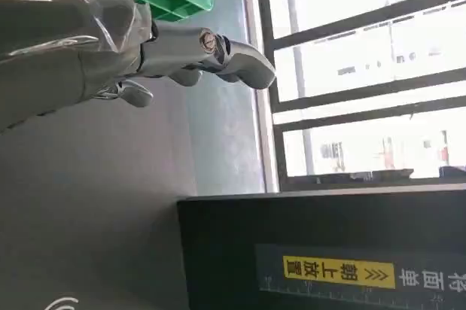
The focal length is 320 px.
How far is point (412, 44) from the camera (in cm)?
100.3
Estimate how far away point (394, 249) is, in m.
0.21
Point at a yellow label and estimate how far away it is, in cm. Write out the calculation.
Location: (328, 270)
Opposite edges: (338, 283), (340, 259)
Apparent size = √((340 − 338)² + (283 − 259)²) = 24 px
Actual size ≈ 1.7 cm
Depth = focal length × actual size / apparent size = 320 × 1.7 / 24 = 22.7 cm
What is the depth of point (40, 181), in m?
0.19
